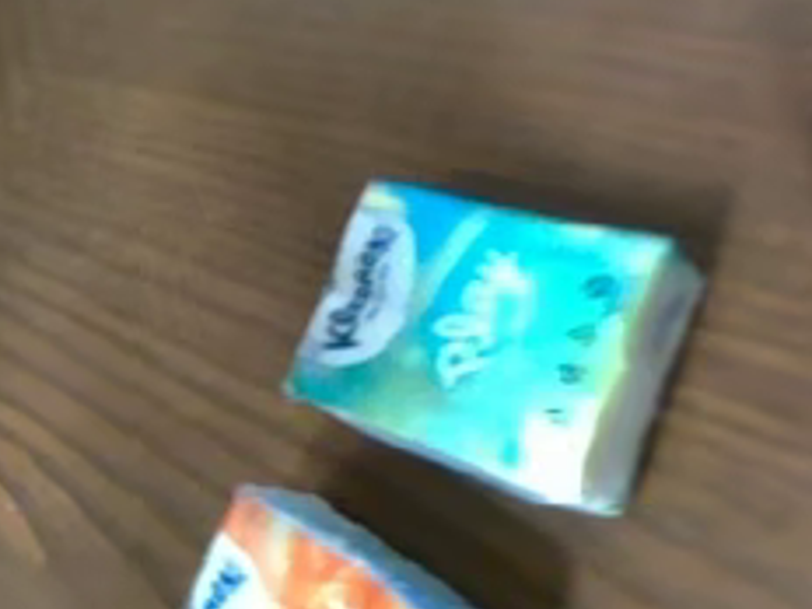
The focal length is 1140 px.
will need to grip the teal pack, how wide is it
2.0 in
